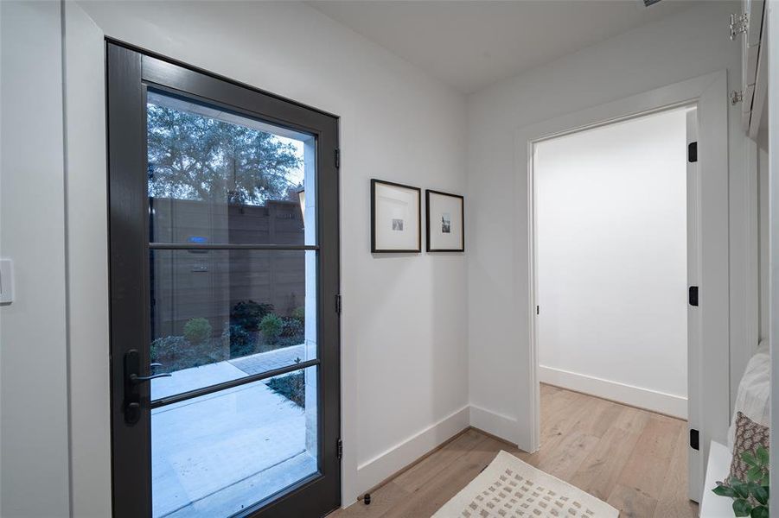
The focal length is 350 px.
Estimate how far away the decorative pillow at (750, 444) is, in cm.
115.2
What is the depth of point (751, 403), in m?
1.24
